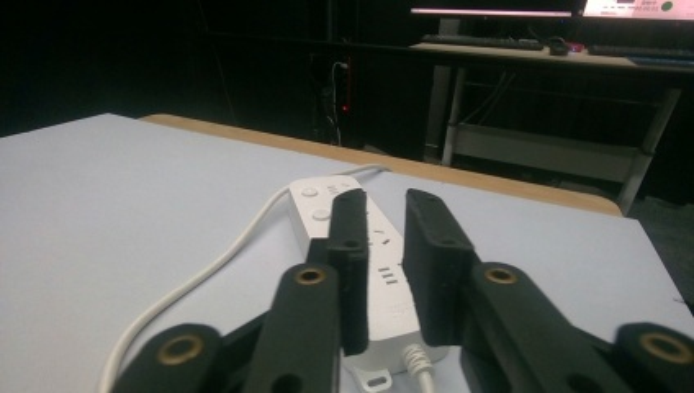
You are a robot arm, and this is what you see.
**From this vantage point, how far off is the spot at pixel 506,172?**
2058 millimetres

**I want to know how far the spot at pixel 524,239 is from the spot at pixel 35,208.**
470 millimetres

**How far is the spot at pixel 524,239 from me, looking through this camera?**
335 millimetres

